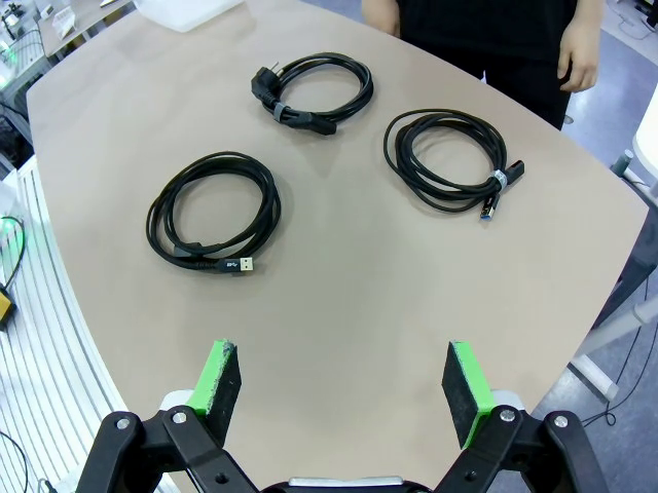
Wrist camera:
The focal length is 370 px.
- the surface at column 68, row 404 z distance from camera (metres): 0.464
- the surface at column 521, row 369 camera depth (metres): 0.293
- estimated 3D distance, the surface at column 548, row 279 to the surface at column 68, row 404 (metres): 0.694
- the surface at column 355, row 347 ↔ the surface at column 478, row 404 distance (metres): 0.233
- camera range to the surface at column 318, row 391 (metres): 0.308
- the surface at column 478, row 404 vs the surface at column 548, row 279 nearer: surface at column 478, row 404
- the surface at column 355, row 347 observed depth (metres): 0.322
